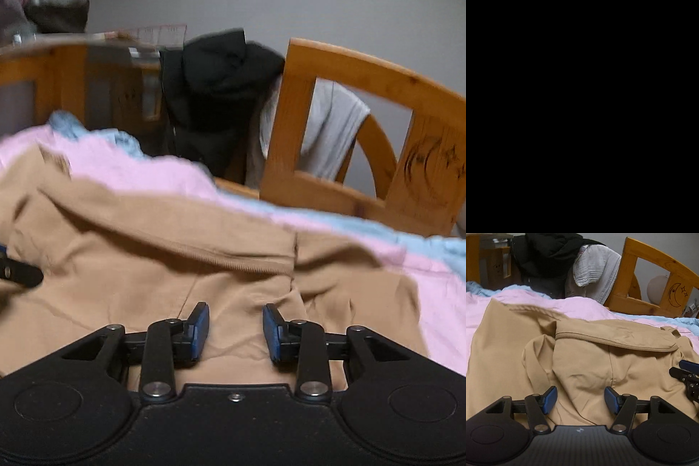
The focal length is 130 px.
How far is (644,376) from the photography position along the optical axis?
16.0 cm

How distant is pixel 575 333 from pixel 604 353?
4.2 cm

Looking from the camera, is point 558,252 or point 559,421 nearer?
point 559,421

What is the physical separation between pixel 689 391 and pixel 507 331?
0.284m

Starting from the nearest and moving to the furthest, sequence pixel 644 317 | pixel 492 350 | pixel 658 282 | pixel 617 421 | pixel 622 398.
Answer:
pixel 617 421 < pixel 622 398 < pixel 492 350 < pixel 644 317 < pixel 658 282

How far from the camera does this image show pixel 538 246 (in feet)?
1.425

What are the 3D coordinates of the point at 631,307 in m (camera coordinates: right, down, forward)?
(0.167, -0.146, 0.413)

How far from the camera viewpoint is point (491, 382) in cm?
11.3

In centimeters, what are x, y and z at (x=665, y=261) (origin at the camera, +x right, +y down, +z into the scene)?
(27.2, -29.4, 29.6)

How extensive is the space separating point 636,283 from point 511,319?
81.8cm

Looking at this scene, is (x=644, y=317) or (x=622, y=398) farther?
(x=644, y=317)

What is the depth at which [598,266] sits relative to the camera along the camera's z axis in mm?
648

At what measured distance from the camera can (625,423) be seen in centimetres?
5.9

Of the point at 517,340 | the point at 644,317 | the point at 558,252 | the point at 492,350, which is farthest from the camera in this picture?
the point at 558,252

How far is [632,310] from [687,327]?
238 mm

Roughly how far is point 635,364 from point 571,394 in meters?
0.094

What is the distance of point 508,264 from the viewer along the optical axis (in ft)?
1.807

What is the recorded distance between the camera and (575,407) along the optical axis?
0.128 metres

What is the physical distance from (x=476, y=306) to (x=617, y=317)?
0.342 m

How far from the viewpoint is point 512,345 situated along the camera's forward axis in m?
0.159

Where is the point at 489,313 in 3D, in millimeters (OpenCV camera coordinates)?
(-144, -57, 161)

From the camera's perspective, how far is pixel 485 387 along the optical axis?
10.7 cm

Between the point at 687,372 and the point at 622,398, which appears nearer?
the point at 622,398
